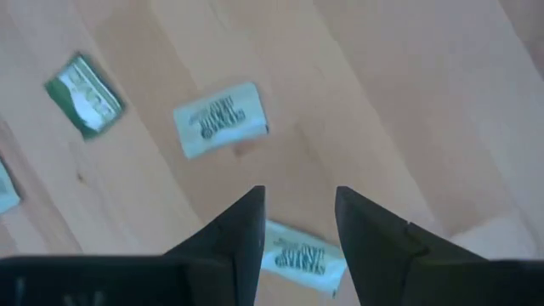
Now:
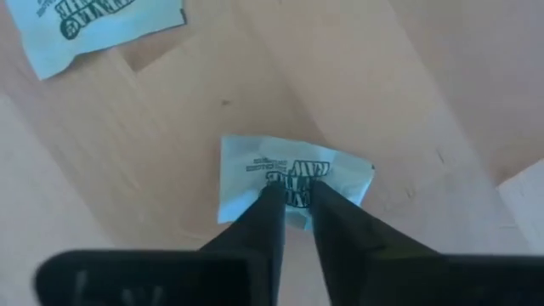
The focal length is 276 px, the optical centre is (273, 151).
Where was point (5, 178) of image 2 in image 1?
[163, 208]
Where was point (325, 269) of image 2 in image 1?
on the gripper
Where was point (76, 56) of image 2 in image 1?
[207, 147]
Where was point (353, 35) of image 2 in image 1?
[359, 148]
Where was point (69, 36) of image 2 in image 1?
[205, 137]
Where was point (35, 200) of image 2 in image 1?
[177, 221]
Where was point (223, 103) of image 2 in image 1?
[284, 179]
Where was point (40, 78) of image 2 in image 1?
[187, 157]
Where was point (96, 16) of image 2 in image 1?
[220, 128]
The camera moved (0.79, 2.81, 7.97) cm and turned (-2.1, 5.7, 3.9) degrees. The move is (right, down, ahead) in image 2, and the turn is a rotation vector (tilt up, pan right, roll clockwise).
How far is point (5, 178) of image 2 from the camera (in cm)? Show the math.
Match in image 1: (163, 208)
Lens distortion: small
Without the rotation = (163, 208) rotated by (2.1, -5.7, -3.9) degrees = (135, 208)
Shift in x = 135 − 5 = 130 px
Pixels from centre = 135 − 273 = -138 px
Depth = (focal length × move right − pixels from centre × move ahead) / shift = (276 × 0.79 − (-138) × 7.97) / 130 = (218.04 − (-1099.86)) / 130 = 1317.9 / 130 = 10.1 cm
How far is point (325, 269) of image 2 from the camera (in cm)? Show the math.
Match in image 1: it moves with the camera, so can't triangulate
Estimated depth ≈ 8.6 cm
